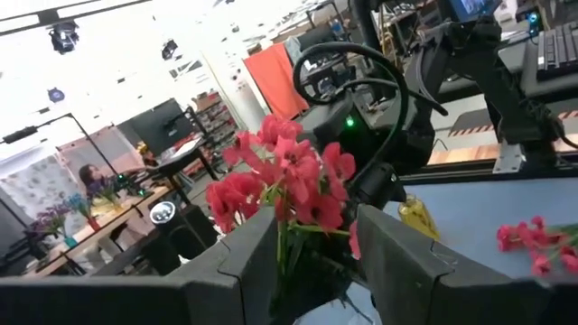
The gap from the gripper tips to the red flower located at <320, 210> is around 4 in.
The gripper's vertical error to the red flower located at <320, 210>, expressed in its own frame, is 2 in down.
